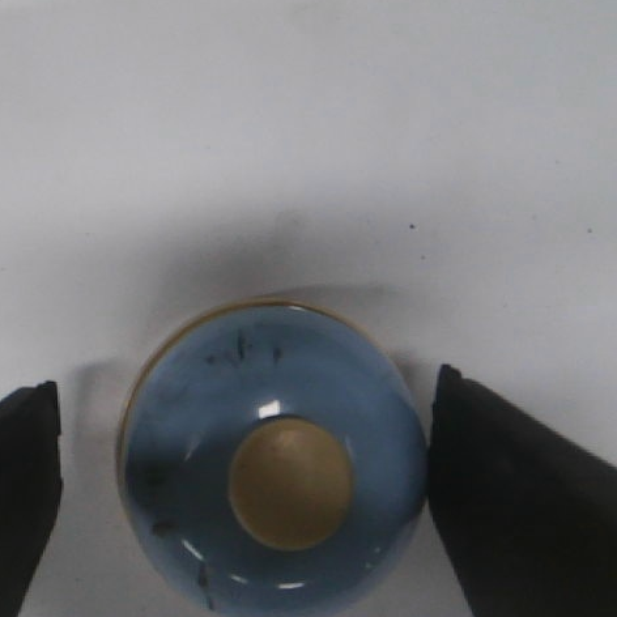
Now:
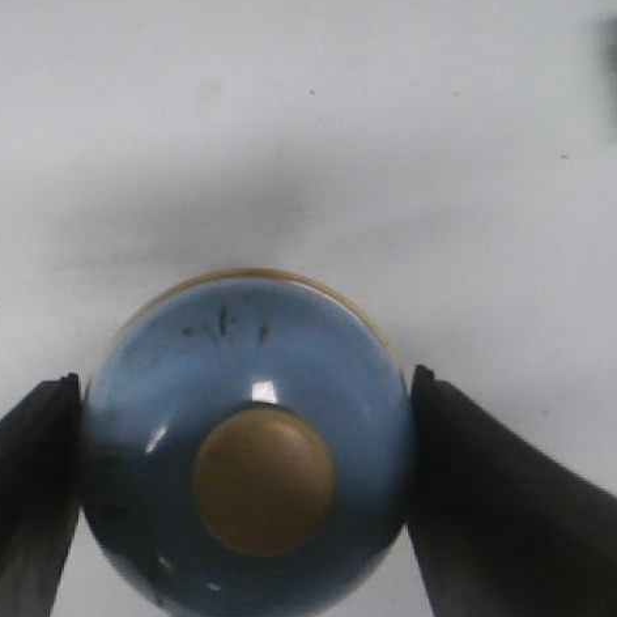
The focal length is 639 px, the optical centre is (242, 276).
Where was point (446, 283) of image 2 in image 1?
hidden
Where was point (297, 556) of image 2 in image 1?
moved
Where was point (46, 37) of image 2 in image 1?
[115, 150]
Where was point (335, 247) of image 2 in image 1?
hidden
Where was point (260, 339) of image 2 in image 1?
moved
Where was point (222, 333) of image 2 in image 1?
moved
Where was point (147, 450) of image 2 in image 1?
moved
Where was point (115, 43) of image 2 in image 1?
[196, 159]
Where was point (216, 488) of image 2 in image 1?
moved
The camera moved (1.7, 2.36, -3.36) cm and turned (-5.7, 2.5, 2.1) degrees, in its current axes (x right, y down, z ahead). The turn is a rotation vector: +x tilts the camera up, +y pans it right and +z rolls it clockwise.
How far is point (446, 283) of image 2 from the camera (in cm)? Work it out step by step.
Same point in image 1: hidden, so can't triangulate
Depth: about 19.2 cm
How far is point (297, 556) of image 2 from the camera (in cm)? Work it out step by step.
Same point in image 1: it moved, so can't triangulate
Depth: about 9.3 cm
